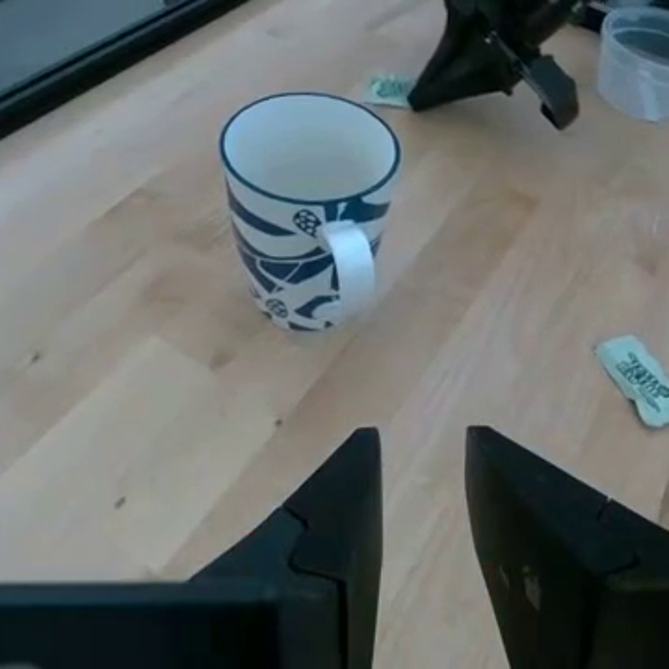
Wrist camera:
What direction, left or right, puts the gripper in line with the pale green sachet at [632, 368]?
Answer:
right
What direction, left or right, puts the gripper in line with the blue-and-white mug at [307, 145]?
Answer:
left
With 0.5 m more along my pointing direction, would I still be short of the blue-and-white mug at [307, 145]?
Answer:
no
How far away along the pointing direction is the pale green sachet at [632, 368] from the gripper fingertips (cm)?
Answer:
23.8 cm
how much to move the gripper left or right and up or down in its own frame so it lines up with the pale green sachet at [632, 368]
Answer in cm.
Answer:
right: 15.1 cm, down: 8.4 cm
